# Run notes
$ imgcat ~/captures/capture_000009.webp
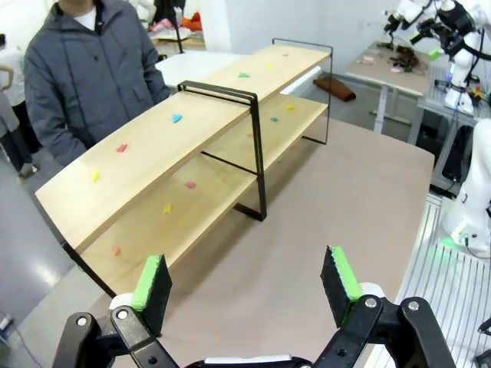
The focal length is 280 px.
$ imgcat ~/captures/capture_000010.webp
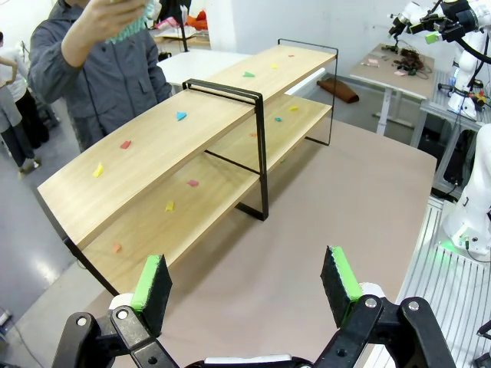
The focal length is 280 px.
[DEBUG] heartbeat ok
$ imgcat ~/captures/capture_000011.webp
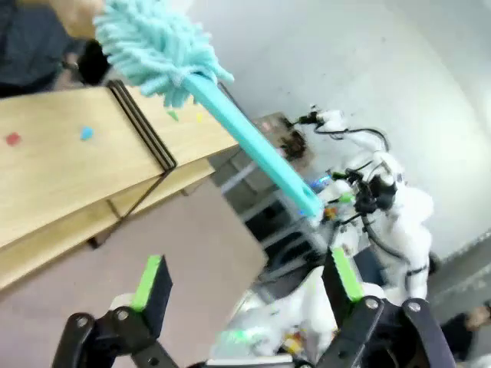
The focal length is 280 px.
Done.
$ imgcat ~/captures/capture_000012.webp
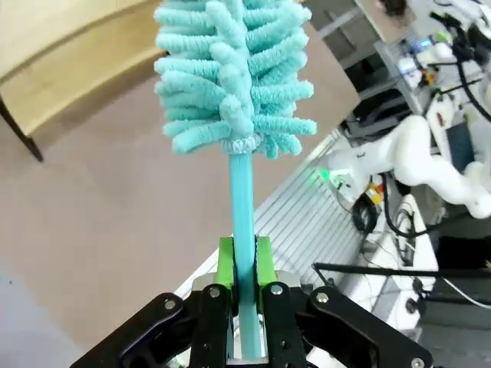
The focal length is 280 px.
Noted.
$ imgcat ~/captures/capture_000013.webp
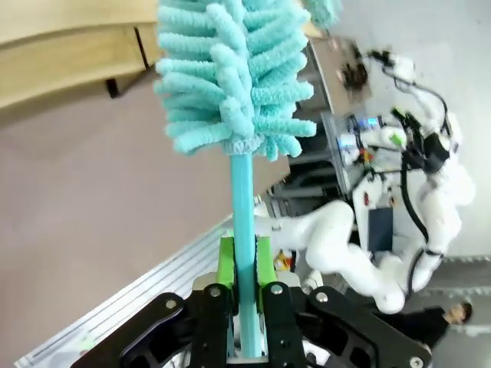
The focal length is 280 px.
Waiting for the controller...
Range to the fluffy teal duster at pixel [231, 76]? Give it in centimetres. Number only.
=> 9.5
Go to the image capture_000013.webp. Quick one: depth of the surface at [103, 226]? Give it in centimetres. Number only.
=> 53.4
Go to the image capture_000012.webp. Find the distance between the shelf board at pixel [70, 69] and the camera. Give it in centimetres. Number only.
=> 37.0
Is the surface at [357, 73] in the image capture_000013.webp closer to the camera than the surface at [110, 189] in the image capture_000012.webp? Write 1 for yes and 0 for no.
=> 0
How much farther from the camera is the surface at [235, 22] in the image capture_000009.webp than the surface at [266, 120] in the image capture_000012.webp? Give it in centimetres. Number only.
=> 168.4
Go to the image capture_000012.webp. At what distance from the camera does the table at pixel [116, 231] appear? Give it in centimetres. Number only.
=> 53.3
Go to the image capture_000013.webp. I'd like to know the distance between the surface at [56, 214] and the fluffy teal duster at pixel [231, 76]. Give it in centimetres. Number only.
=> 52.3
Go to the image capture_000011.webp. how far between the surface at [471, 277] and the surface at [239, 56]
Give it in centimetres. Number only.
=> 409.7
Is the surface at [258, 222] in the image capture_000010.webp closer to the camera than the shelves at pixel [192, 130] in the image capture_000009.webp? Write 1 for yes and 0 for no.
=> 0
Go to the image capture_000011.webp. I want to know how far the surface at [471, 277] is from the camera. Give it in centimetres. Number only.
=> 258.4
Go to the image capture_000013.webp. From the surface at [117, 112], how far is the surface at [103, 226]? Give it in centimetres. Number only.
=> 25.5
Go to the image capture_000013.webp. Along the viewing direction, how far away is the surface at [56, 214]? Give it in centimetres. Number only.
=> 45.7
